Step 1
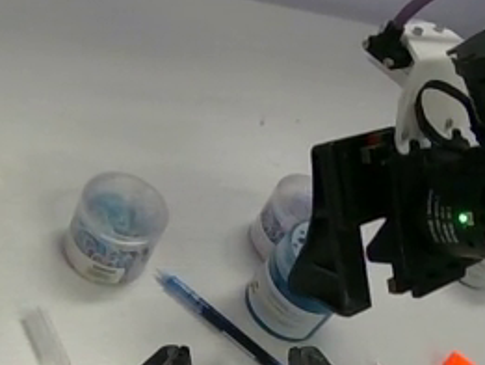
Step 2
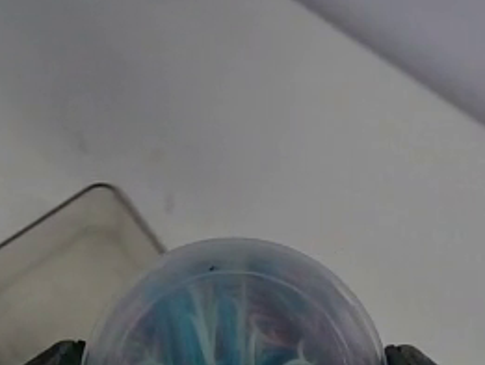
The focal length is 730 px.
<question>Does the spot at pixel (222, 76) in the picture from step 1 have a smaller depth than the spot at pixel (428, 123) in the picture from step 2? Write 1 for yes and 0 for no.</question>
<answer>0</answer>
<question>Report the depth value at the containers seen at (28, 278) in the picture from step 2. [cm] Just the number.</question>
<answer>32.6</answer>
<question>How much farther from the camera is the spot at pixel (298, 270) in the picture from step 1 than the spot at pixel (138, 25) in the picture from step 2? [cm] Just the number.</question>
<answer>8.2</answer>
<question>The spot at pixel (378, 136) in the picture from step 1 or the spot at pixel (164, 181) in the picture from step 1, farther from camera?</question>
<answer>spot at pixel (164, 181) in the picture from step 1</answer>
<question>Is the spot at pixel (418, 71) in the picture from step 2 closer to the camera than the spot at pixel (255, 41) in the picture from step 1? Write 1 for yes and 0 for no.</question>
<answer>1</answer>
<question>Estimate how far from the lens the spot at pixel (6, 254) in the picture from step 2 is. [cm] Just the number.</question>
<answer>30.1</answer>
